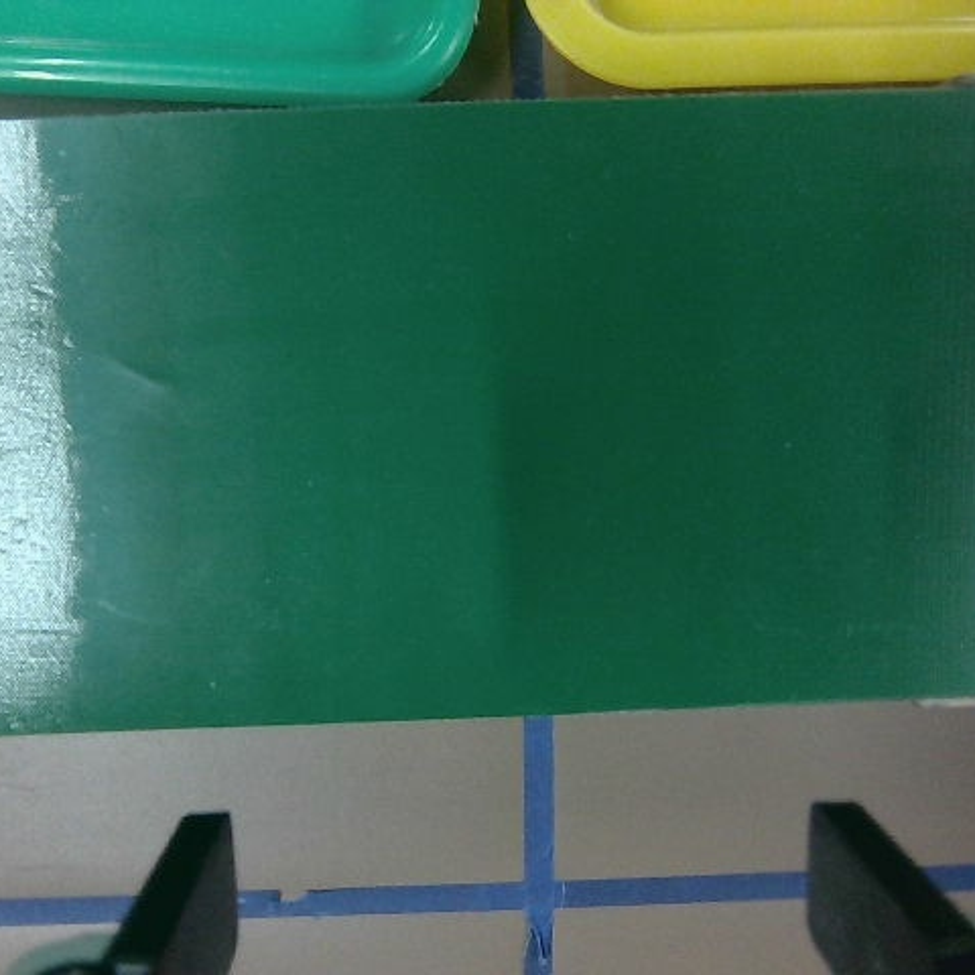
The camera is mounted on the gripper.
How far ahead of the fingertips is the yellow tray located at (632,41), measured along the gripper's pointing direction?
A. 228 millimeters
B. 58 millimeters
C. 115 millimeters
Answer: C.
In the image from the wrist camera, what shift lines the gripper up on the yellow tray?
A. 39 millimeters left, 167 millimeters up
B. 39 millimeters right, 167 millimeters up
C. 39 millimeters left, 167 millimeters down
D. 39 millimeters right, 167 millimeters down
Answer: B.
